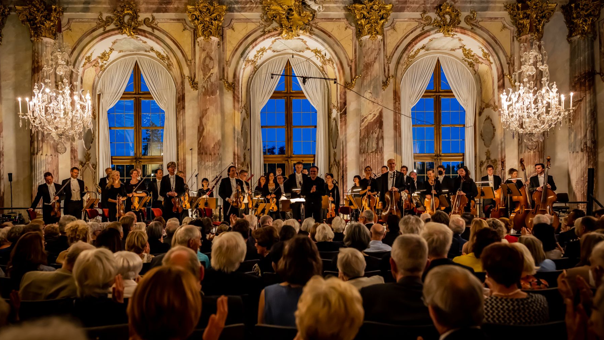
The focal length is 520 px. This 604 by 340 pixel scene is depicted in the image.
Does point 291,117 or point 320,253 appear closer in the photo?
point 320,253

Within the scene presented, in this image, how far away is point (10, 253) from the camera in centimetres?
359

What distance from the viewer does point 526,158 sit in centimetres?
1271

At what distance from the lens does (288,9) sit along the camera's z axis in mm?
12752

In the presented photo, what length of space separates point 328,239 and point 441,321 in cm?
343

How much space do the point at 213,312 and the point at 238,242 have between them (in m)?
0.86

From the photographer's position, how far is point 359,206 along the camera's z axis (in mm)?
10920

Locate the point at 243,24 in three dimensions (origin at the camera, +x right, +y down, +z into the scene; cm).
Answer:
(-145, -363, 1291)

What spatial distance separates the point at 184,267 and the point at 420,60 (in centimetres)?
1314

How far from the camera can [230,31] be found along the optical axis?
12.9 m

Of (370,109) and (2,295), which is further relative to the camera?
(370,109)

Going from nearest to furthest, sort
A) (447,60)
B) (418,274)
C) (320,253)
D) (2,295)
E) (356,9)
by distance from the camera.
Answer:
1. (418,274)
2. (2,295)
3. (320,253)
4. (356,9)
5. (447,60)

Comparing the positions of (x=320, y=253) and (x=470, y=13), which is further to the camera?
(x=470, y=13)

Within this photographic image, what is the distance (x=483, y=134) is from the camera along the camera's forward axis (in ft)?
47.1

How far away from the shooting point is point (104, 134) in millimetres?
14509

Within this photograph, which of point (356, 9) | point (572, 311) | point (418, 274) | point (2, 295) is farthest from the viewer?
point (356, 9)

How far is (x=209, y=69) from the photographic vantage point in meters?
12.5

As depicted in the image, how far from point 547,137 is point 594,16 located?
3.06m

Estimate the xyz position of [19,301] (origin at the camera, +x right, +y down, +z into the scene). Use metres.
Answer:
(-1.47, 0.68, 2.70)

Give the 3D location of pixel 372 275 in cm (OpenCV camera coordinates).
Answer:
(47, 71, 349)

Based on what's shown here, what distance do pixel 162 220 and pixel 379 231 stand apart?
3.67 metres

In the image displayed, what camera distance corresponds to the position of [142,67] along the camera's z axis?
14.5m

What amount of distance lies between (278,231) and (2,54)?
10.3 m
